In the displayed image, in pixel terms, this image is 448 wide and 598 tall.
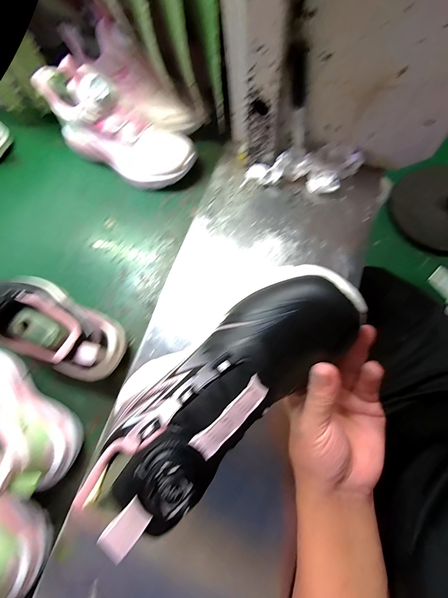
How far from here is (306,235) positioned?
14.60 inches

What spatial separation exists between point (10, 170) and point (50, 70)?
199mm

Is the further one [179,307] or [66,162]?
[66,162]

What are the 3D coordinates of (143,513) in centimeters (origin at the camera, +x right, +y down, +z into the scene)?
(-4.5, 12.1, 15.7)

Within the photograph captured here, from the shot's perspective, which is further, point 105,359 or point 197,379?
point 105,359

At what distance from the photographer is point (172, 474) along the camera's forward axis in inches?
5.97

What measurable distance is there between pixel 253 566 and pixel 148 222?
130.0 cm

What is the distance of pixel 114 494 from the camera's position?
16.2 cm

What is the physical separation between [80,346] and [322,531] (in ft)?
0.88

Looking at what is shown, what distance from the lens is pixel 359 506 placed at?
0.21 metres

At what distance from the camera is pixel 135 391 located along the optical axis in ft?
0.83

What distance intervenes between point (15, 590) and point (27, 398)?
0.18 meters

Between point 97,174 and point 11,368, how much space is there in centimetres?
32.9

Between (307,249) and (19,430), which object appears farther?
(307,249)

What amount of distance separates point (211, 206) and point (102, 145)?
201mm

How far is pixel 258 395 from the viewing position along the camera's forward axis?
0.18 m

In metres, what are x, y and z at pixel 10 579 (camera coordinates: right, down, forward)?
(-0.208, 0.275, 0.272)

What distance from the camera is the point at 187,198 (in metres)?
0.45

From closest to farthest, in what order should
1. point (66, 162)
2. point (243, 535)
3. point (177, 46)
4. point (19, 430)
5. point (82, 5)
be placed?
1. point (19, 430)
2. point (177, 46)
3. point (82, 5)
4. point (66, 162)
5. point (243, 535)

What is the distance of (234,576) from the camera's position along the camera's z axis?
3.308 ft

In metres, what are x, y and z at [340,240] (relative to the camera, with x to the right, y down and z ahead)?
(0.152, -0.076, 0.363)

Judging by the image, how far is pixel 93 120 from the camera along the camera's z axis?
0.39m

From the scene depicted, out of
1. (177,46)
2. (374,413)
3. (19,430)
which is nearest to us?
(374,413)
